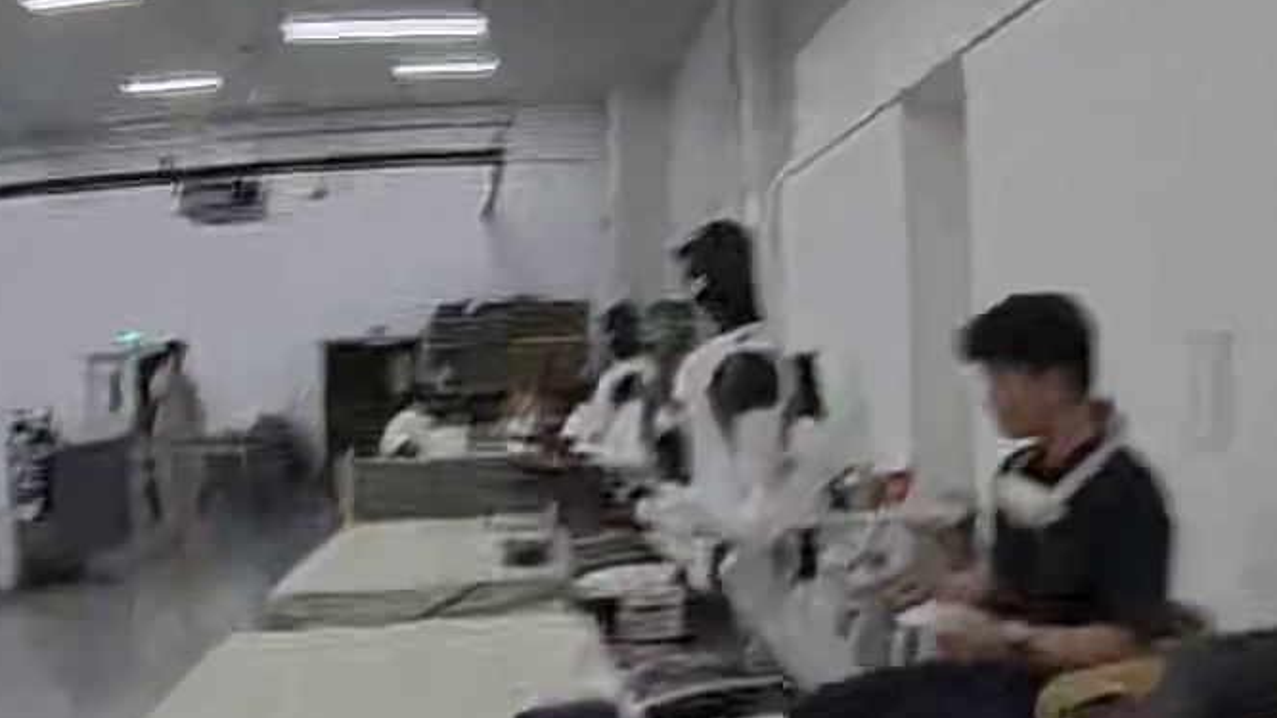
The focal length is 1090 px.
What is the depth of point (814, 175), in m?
5.440
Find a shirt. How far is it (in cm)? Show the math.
Position in the image: (1082, 563)
Edge pixels: (993, 526), (1171, 532)
Size in pixels = √((1171 - 993)² + (532 - 526)²) = 178 px
Physical size ≈ 33.0 cm
Depth = focal length · physical size / size in pixels = 1090 · 33.0 / 178 = 202.1 cm
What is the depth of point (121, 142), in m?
6.903
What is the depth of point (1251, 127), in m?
2.187
